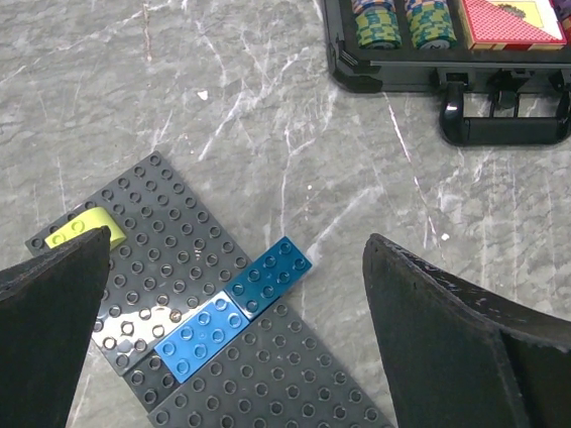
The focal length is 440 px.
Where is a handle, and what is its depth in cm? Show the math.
Pixel: (469, 130)
Edges: (513, 91), (513, 145)
Size in the image = 145 − 91 = 54 px
Physical size ≈ 5.1 cm
Distance from the camera = focal length × physical size ÷ size in the image = 440 × 5.1 ÷ 54 = 41.6 cm
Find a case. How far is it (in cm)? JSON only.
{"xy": [567, 74], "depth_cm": 40.2}
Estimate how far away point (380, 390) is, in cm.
33.7
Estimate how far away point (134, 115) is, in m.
0.409
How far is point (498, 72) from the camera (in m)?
0.401
